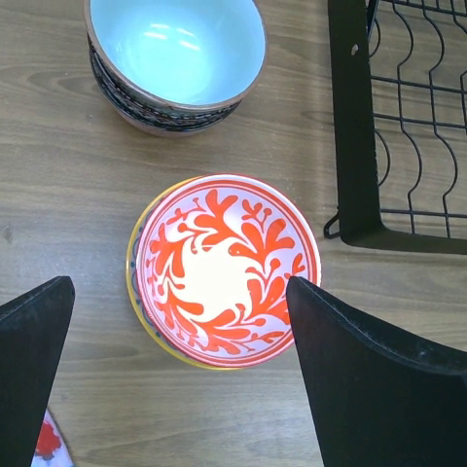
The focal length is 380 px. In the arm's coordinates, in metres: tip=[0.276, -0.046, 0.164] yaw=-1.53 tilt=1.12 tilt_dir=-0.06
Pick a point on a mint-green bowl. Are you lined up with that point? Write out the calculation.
Mint-green bowl: pixel (173, 49)
Going straight down, the gripper lands at: (157, 301)
Offset right in the picture ≈ 0.008 m
Offset up in the picture ≈ 0.177 m
Picture right, in the arm's axes = (cos(yaw), sin(yaw)) = (cos(-1.53), sin(-1.53)) = (0.041, -0.999)
Picture up, in the arm's axes = (-sin(yaw), cos(yaw)) = (0.999, 0.041)
Move = offset right · picture right + offset up · picture up = 0.008 · (0.041, -0.999) + 0.177 · (0.999, 0.041) = (0.177, -0.001) m
Goal = tip + move = (0.276, -0.046) + (0.177, -0.001) = (0.453, -0.047) m
Length of the move = √(0.177² + (-0.001)²) = 0.177 m
Lined up (within 0.02 m)? 0.177 ≥ 0.02, so no
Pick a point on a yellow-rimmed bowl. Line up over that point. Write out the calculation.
Yellow-rimmed bowl: pixel (134, 294)
Going straight down, the gripper lands at: (157, 301)
Offset right in the picture ≈ -0.013 m
Offset up in the picture ≈ 0.004 m
Picture right, in the arm's axes = (cos(yaw), sin(yaw)) = (cos(-1.53), sin(-1.53)) = (0.041, -0.999)
Picture up, in the arm's axes = (-sin(yaw), cos(yaw)) = (0.999, 0.041)
Move = offset right · picture right + offset up · picture up = -0.013 · (0.041, -0.999) + 0.004 · (0.999, 0.041) = (0.003, 0.013) m
Goal = tip + move = (0.276, -0.046) + (0.003, 0.013) = (0.279, -0.033) m
Length of the move = √(0.003² + 0.013²) = 0.013 m
Already lined up (within 0.02 m)? 0.013 < 0.02, so yes
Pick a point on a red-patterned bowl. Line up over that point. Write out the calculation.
Red-patterned bowl: pixel (221, 269)
Going straight down, the gripper lands at: (157, 301)
Offset right in the picture ≈ 0.048 m
Offset up in the picture ≈ 0.025 m
Picture right, in the arm's axes = (cos(yaw), sin(yaw)) = (cos(-1.53), sin(-1.53)) = (0.041, -0.999)
Picture up, in the arm's axes = (-sin(yaw), cos(yaw)) = (0.999, 0.041)
Move = offset right · picture right + offset up · picture up = 0.048 · (0.041, -0.999) + 0.025 · (0.999, 0.041) = (0.027, -0.047) m
Goal = tip + move = (0.276, -0.046) + (0.027, -0.047) = (0.303, -0.093) m
Length of the move = √(0.027² + (-0.047)²) = 0.054 m
Already lined up (within 0.02 m)? 0.054 ≥ 0.02, so no
